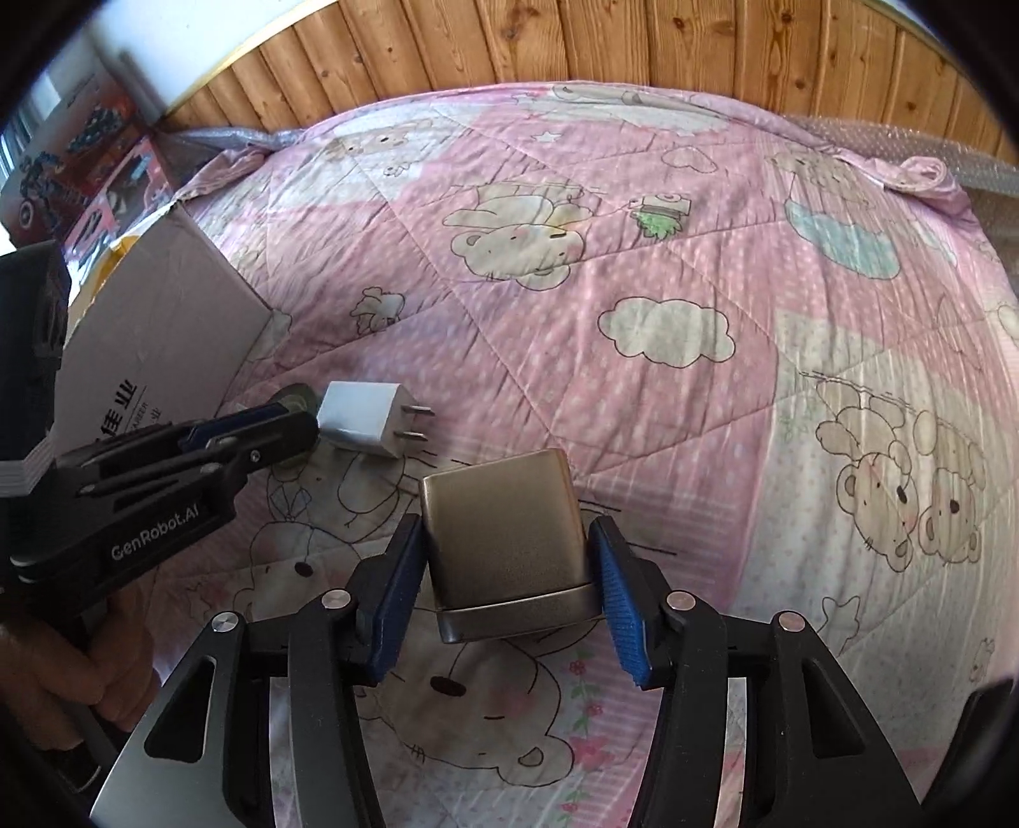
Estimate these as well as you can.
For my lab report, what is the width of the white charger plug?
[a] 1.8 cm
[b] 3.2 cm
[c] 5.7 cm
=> [b]
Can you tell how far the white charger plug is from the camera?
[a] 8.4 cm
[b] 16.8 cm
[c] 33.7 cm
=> [b]
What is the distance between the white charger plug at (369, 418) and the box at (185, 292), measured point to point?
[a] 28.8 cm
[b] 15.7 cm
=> [b]
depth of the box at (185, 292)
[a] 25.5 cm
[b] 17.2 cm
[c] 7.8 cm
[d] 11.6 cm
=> [b]
